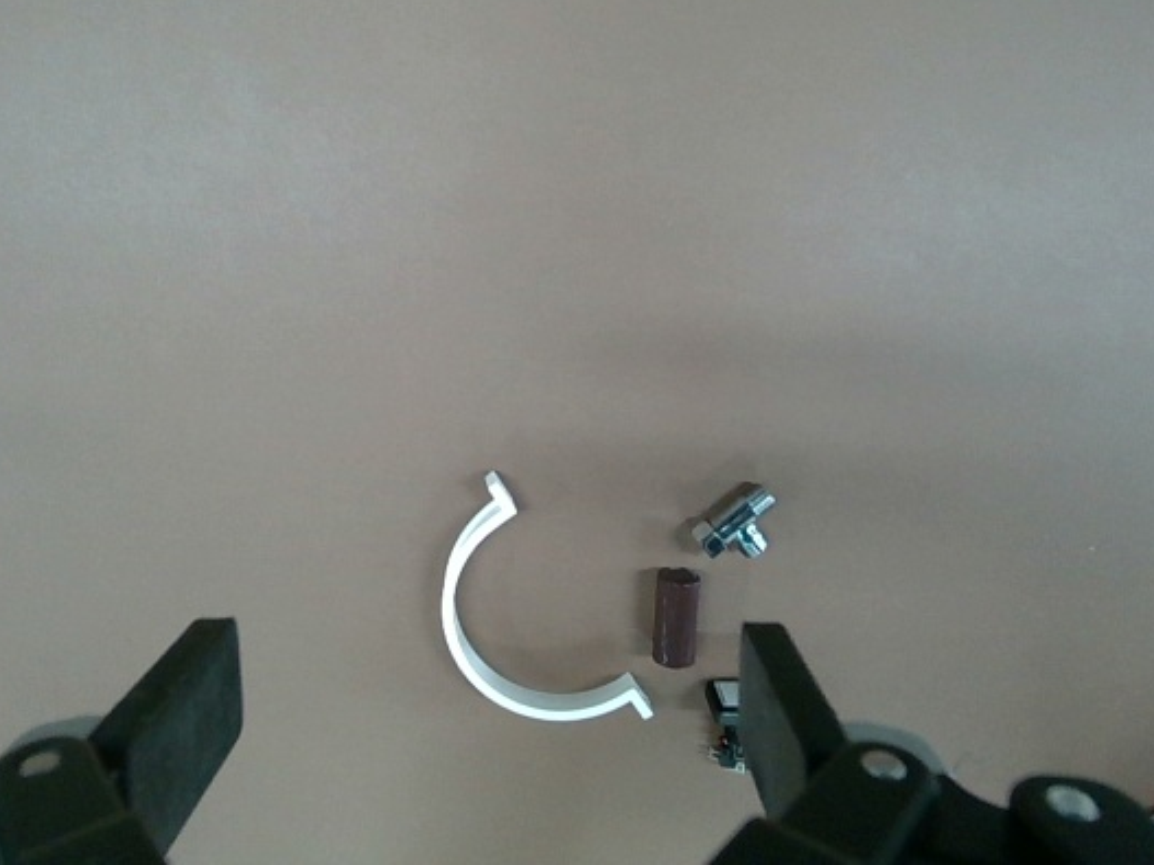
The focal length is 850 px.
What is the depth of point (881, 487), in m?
0.592
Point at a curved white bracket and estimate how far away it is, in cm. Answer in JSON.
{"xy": [607, 699], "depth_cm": 57.7}
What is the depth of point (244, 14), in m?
0.525
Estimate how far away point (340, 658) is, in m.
0.580
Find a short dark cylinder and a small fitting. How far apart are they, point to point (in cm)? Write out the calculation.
Short dark cylinder: pixel (679, 585), depth: about 56.5 cm
Small fitting: pixel (728, 526), depth: about 56.7 cm
Offset in the image plane: about 5.1 cm
Depth offset = 56.7 - 56.5 = 0.2 cm
Total distance = sqrt(offset in the image plane^2 + depth offset^2) = sqrt(5.1^2 + 0.2^2) = 5.1 cm
